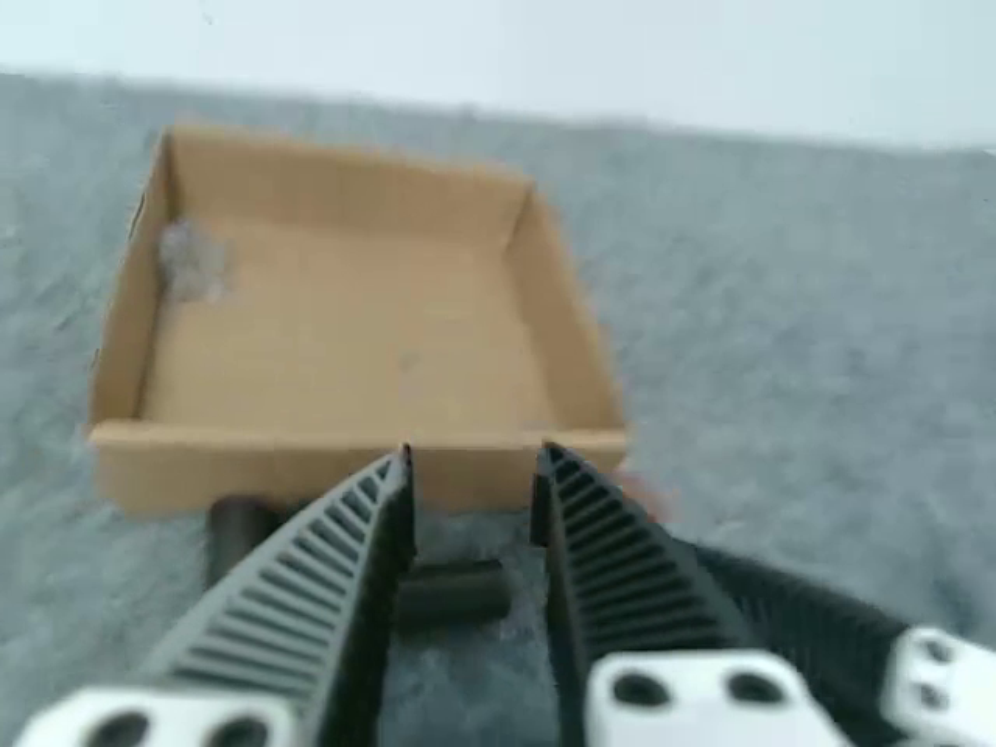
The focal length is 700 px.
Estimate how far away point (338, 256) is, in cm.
29.3
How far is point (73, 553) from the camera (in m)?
0.19
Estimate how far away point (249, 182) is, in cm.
28.3
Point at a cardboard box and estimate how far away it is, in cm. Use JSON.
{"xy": [402, 307], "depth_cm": 28.1}
